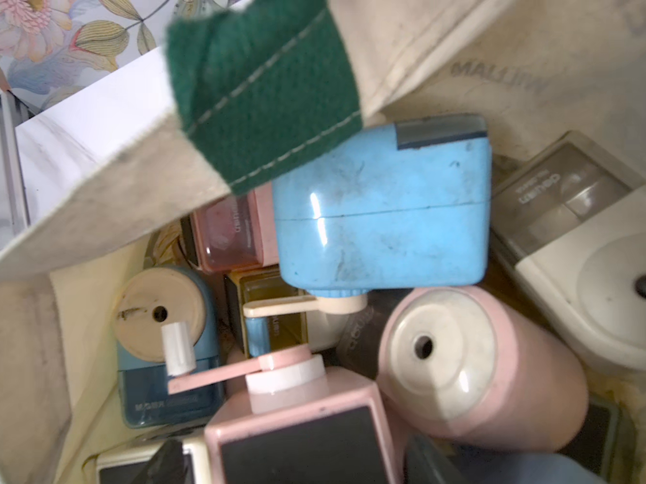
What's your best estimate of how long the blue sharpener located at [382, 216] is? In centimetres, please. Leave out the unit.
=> 7.9
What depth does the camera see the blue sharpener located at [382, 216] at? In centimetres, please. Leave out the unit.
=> 12.1
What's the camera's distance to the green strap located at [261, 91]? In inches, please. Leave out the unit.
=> 2.6
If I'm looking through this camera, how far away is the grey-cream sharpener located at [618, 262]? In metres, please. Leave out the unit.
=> 0.103
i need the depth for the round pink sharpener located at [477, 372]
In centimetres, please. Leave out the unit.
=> 10.8
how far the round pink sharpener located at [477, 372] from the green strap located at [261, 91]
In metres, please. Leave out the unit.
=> 0.103
